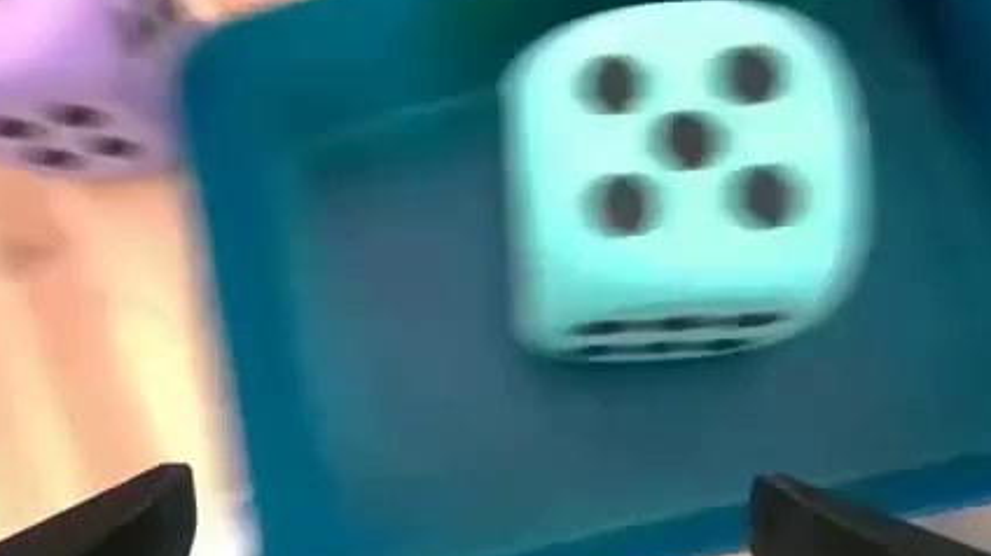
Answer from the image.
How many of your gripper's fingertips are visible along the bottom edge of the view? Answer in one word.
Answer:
Two
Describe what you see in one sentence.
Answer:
A mint-green die with black dots sits in a blue tray, with a purple die partly in view on the wooden surface outside it.
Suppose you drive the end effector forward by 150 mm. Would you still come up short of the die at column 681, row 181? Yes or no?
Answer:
No
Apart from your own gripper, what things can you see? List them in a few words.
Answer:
Mint-green die, purple die, blue tray, wooden surface
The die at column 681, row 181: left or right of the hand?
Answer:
Right
